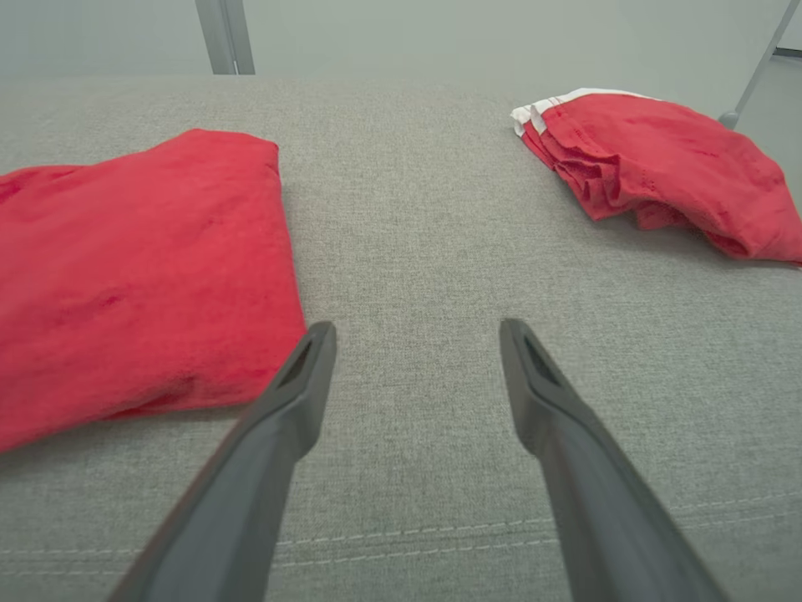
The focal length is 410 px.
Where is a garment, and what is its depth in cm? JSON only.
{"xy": [649, 160], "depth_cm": 22.8}
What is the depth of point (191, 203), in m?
0.19
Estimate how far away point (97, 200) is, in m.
0.19
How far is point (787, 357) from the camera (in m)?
0.20
